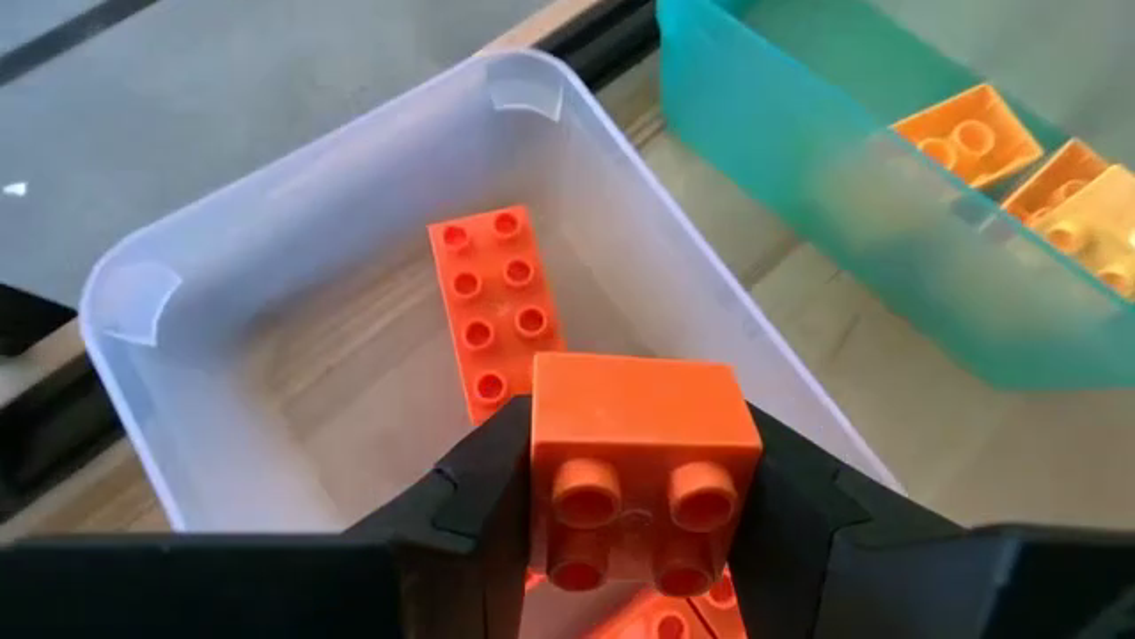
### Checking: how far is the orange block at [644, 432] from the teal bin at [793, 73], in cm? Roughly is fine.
About 12 centimeters.

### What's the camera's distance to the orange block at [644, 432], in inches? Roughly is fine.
About 3 inches.

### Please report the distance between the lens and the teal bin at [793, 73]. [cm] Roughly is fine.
About 15 centimeters.

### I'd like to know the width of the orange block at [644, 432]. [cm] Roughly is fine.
About 3 centimeters.

